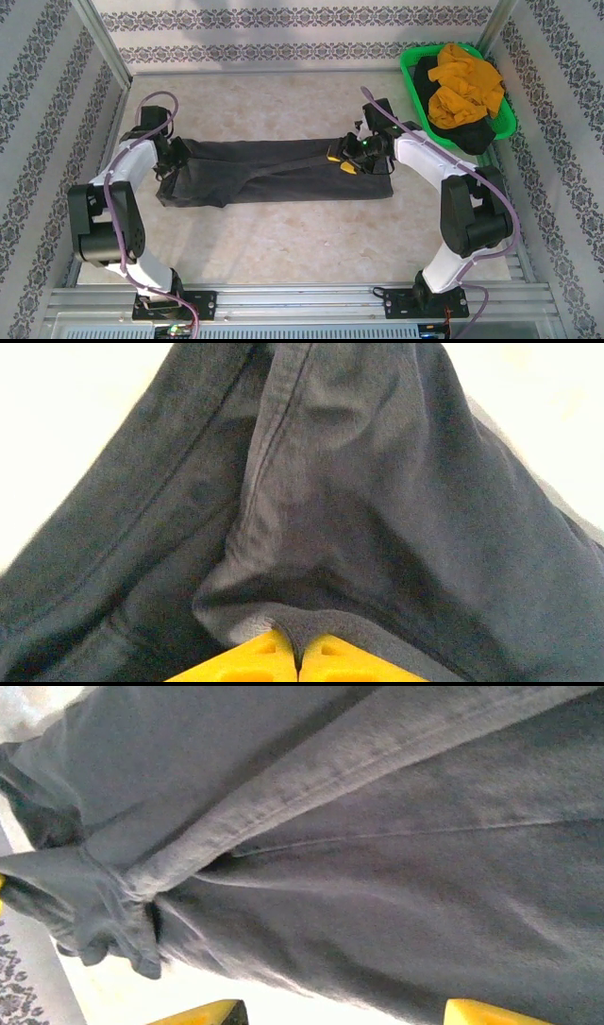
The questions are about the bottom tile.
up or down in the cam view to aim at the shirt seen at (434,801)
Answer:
up
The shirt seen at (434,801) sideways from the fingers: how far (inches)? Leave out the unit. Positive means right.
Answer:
1.4
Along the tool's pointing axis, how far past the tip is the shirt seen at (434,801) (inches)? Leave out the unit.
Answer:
3.6
